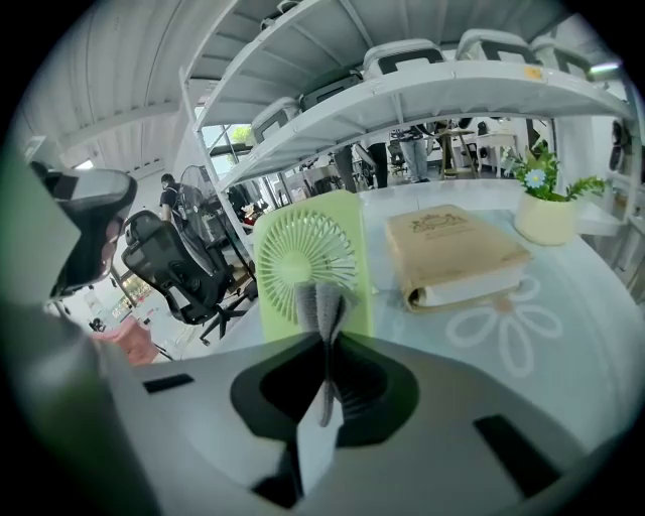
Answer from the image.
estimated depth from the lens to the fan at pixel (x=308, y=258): 136 mm
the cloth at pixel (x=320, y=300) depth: 103 mm
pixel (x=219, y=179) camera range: 756 mm
